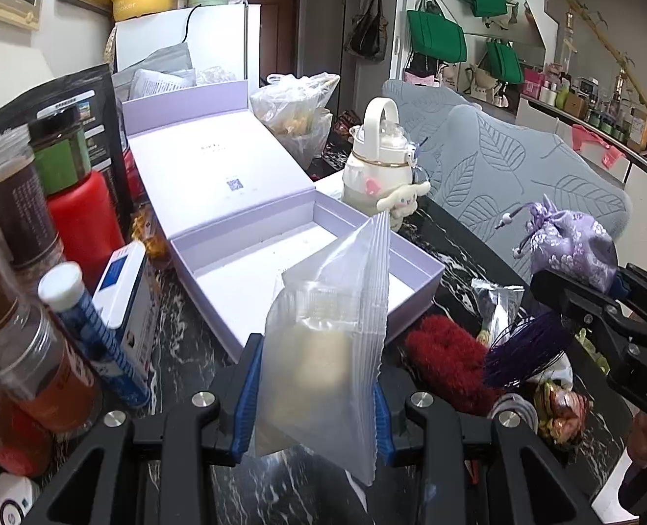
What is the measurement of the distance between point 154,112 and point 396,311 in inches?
17.33

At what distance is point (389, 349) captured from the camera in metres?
0.290

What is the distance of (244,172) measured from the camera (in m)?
0.394

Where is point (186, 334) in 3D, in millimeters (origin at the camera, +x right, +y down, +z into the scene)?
(-141, 74, 282)

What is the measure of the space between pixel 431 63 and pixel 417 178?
1.829 meters

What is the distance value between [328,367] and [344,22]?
3.372 metres

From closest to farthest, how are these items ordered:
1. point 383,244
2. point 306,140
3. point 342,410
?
point 342,410 < point 383,244 < point 306,140

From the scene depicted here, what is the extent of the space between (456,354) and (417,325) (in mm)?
98

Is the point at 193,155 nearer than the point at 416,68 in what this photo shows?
Yes

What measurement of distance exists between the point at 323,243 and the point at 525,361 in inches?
12.37

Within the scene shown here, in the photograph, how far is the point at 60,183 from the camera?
7.48 inches

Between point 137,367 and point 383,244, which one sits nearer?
point 383,244

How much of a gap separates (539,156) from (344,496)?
618mm

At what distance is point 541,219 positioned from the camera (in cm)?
13.9

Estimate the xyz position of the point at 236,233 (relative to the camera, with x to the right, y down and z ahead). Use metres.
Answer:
(-0.110, -0.037, 0.368)

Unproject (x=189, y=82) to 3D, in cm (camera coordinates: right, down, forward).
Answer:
(-26.1, -36.0, 47.5)

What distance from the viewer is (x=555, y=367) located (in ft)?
0.691

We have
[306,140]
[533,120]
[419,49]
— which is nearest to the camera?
[306,140]

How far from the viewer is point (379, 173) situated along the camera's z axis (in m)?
0.364

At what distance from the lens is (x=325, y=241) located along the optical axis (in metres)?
0.419

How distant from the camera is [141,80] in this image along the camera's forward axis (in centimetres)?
43.8

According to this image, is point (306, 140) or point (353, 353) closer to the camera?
point (353, 353)

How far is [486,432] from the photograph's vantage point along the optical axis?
0.215 feet
